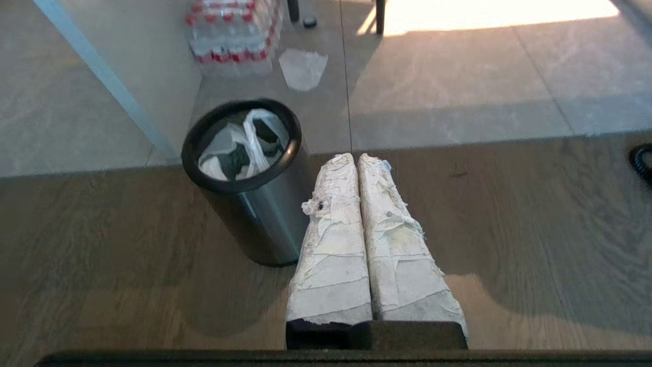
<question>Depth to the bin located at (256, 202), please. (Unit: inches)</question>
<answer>~21.3 in</answer>
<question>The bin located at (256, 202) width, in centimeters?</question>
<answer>~18.1 cm</answer>
